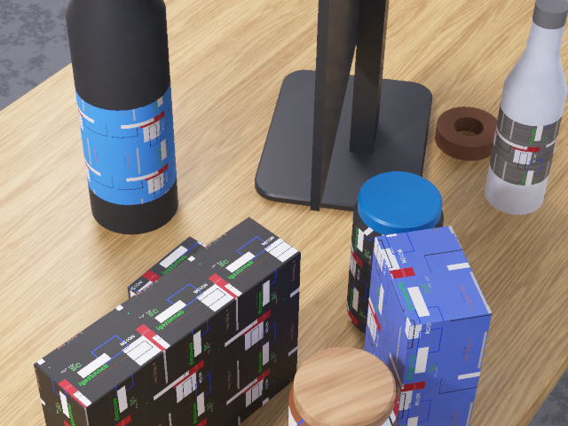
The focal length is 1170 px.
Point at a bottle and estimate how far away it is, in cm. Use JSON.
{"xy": [530, 116], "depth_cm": 110.2}
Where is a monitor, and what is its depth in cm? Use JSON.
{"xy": [355, 141], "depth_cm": 122.9}
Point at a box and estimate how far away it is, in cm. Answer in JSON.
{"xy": [185, 343], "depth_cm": 86.2}
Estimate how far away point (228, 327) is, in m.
0.896
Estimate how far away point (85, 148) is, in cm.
111.0
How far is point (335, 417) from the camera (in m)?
0.840
